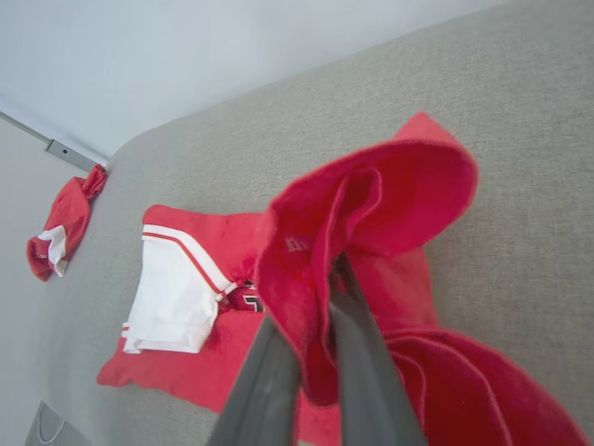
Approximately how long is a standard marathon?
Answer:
A standard marathon is approximately 42.2 kilometres long.
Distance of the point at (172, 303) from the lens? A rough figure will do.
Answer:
27 cm
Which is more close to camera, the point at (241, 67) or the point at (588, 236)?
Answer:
the point at (588, 236)
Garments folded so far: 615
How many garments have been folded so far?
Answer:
615 garments
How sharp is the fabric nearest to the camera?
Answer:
Slightly blurred
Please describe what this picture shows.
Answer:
A gripper holds up part of a crumpled red and white garment above a grey surface, with another red and white item lying off to the left.
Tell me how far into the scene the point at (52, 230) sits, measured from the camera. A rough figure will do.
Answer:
51 cm
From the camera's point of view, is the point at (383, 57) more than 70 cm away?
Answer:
no
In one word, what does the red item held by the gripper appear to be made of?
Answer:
Fabric
